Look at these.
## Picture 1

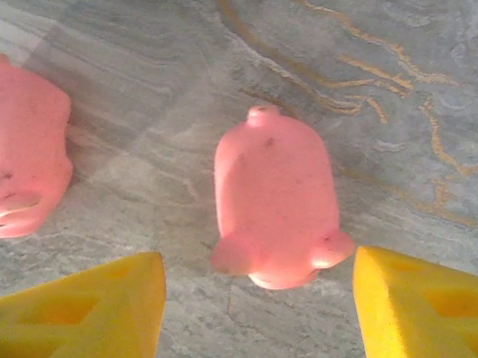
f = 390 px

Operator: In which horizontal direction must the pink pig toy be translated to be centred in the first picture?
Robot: Right.
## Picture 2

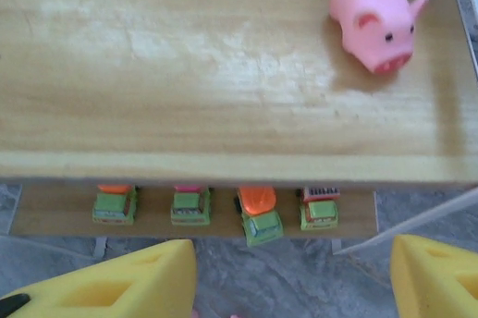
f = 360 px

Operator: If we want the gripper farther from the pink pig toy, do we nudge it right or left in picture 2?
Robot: Left.
